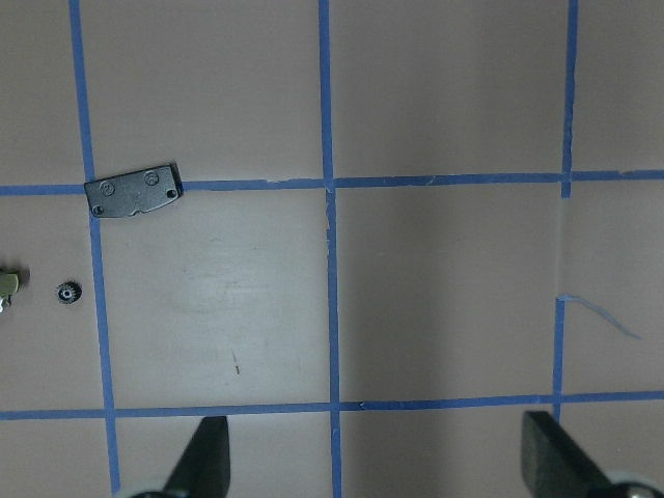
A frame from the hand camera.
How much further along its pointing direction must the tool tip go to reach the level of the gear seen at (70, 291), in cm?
32.7 centimetres

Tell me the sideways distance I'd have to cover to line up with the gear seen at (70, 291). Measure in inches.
left 11.2 inches

